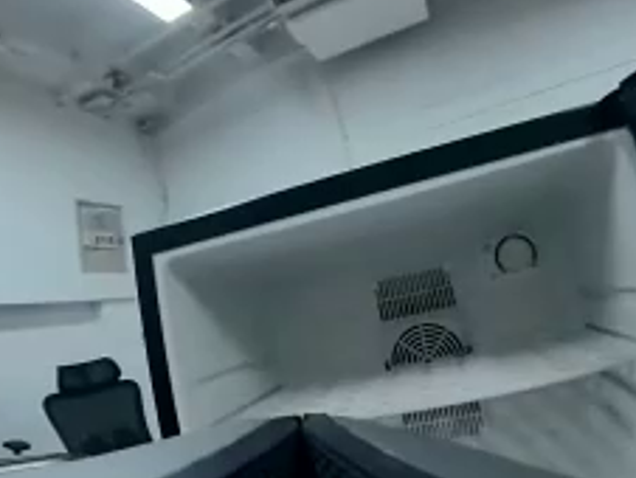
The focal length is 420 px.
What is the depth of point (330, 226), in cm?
33.9
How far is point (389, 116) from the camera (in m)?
2.916
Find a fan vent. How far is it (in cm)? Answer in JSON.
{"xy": [417, 293], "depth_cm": 48.0}
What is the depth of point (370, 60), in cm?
300.1
